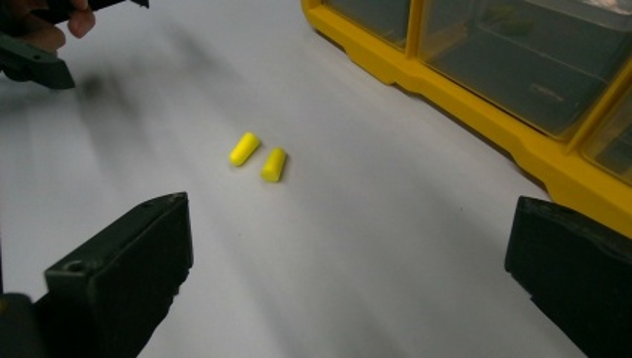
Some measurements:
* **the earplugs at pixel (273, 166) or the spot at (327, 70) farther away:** The spot at (327, 70)
